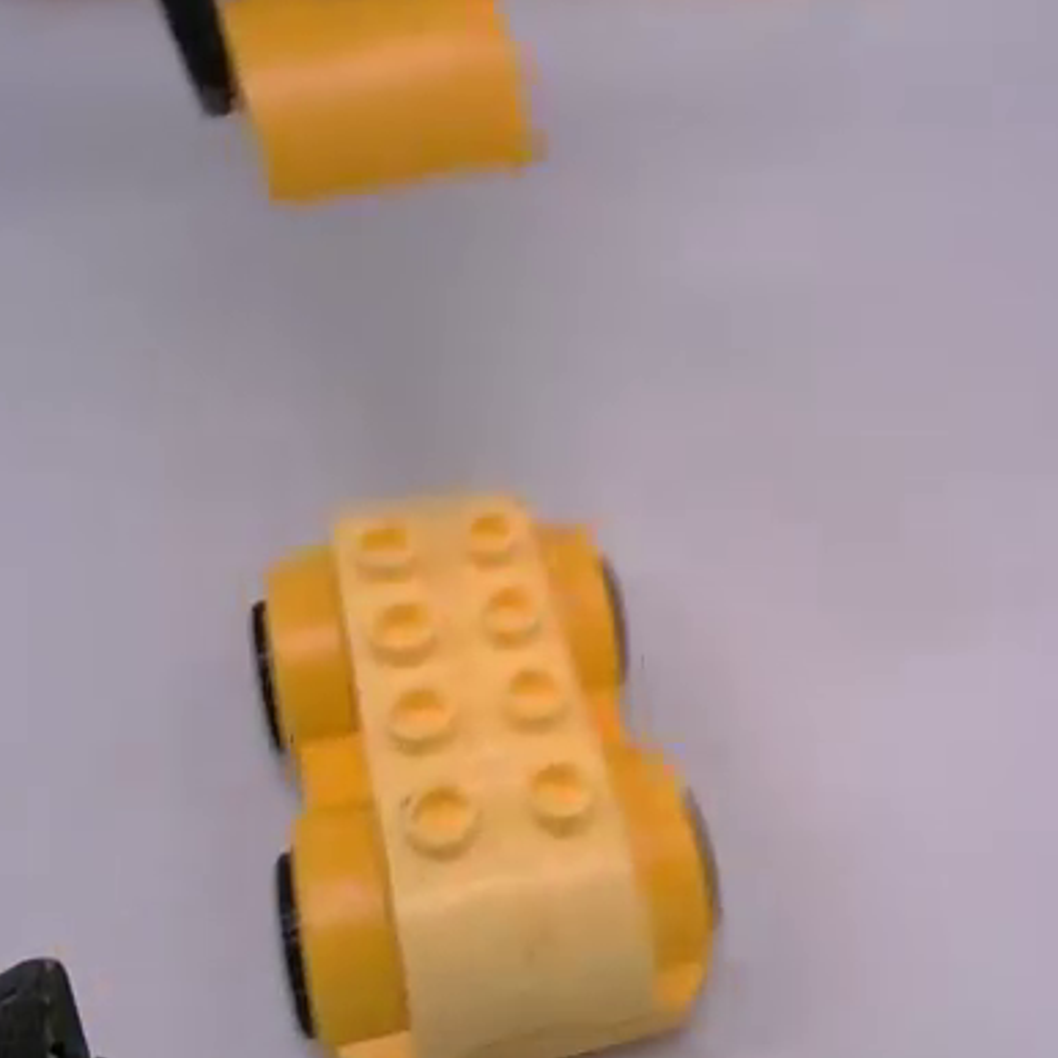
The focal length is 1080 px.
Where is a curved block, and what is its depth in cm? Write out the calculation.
Position in the image: (385, 105)
Edge pixels: (236, 84), (515, 38)
Span in the image = √((515 − 236)² + (84 − 38)²) = 283 px
Physical span ≈ 3.3 cm
Depth = focal length × physical span ÷ span in the image = 1080 × 3.3 ÷ 283 = 12.6 cm
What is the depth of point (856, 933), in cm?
17.8
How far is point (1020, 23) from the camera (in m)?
0.428
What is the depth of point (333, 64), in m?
0.124
